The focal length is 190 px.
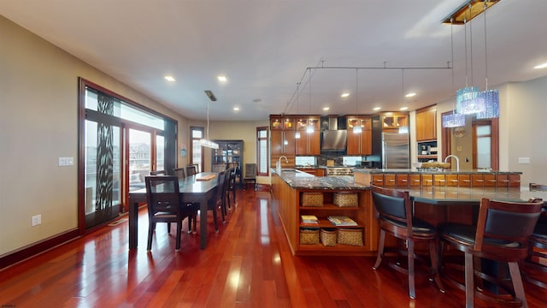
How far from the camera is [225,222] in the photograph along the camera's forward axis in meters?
3.55

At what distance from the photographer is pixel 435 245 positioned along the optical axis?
70.6 inches

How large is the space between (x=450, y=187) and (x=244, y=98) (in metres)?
4.17

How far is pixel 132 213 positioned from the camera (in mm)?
2602

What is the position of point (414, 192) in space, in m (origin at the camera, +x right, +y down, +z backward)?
(1.47, 0.41, -2.02)

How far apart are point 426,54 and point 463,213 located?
2.18 metres

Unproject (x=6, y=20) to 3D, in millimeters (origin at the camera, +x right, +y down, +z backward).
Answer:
(-2912, -1458, -2109)

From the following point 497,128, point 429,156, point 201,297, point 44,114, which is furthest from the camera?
point 429,156

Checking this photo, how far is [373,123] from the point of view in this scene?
21.7ft

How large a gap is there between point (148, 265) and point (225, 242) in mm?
926

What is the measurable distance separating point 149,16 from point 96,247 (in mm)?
2963

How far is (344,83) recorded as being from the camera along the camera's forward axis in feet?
12.6

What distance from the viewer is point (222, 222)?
3553mm

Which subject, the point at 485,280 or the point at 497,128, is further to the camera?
the point at 497,128

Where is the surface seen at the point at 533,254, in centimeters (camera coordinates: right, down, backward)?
(242, 93, -180)

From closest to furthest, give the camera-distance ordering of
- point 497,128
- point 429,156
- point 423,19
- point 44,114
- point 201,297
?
point 201,297, point 423,19, point 44,114, point 497,128, point 429,156

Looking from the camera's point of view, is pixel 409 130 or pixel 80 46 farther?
pixel 409 130

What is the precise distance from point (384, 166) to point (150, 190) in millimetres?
6325

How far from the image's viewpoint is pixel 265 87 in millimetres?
4016

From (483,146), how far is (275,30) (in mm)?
5402

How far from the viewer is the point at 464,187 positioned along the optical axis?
2.68 meters

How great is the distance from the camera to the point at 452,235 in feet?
5.29

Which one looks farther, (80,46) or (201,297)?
(80,46)
